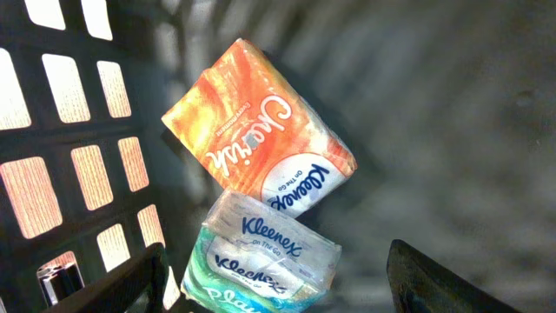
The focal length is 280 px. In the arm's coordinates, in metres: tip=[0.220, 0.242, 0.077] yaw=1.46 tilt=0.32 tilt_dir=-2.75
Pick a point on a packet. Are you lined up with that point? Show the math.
Packet: pixel (248, 126)
Spot straight below the gripper: (278, 248)
Offset right in the image ≈ -0.016 m
Offset up in the image ≈ 0.042 m
Image right, in the arm's axes = (cos(yaw), sin(yaw)) = (cos(1.46), sin(1.46)) = (0.111, 0.994)
Image up, in the arm's axes = (-sin(yaw), cos(yaw)) = (-0.994, 0.111)
Move = offset right * image right + offset up * image up = -0.016 * (0.111, 0.994) + 0.042 * (-0.994, 0.111) = (-0.044, -0.011) m
New position = tip + move = (0.220, 0.242) + (-0.044, -0.011) = (0.176, 0.231) m
Distance to move = sqrt((-0.044)^2 + (-0.011)^2) = 0.045 m
Lined up (within 0.02 m)? 0.045 >= 0.02, so no
